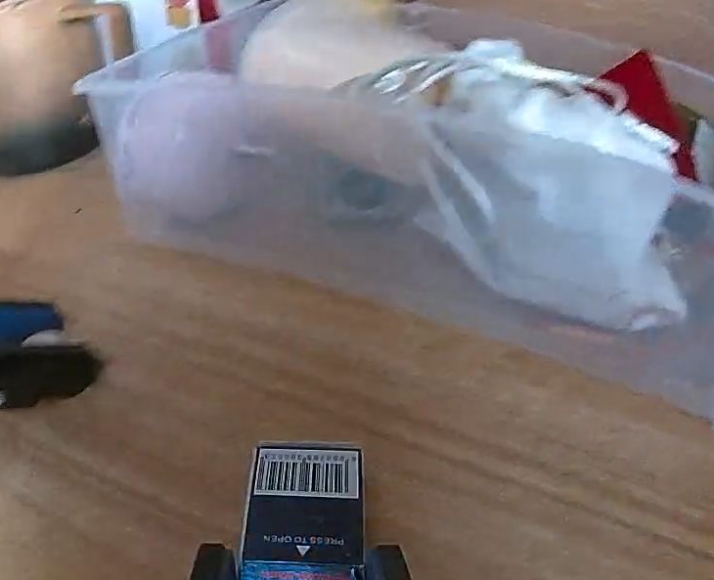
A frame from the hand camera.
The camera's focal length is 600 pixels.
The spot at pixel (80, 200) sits 280 mm from the camera.
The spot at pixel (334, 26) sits 203 mm from the camera.
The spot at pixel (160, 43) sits 233 mm from the camera.
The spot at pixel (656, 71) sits 223 mm from the camera.
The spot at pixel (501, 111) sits 159 mm from the camera.
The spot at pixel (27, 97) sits 277 mm from the camera.
